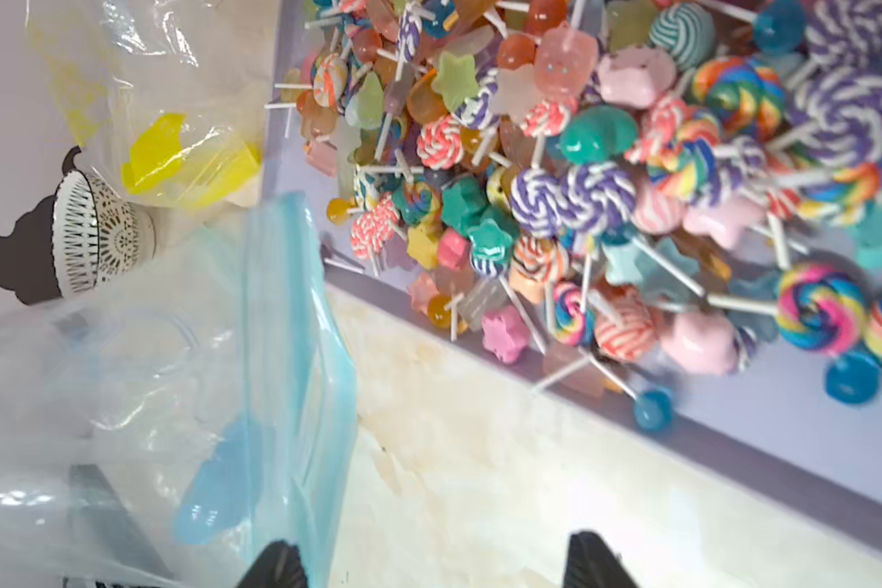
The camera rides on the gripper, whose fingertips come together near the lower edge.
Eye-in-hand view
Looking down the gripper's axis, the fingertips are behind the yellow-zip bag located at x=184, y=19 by 14.6in.
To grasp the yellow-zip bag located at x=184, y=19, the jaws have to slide left.
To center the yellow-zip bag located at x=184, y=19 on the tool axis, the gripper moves 7.2in to the left and 1.7in up.
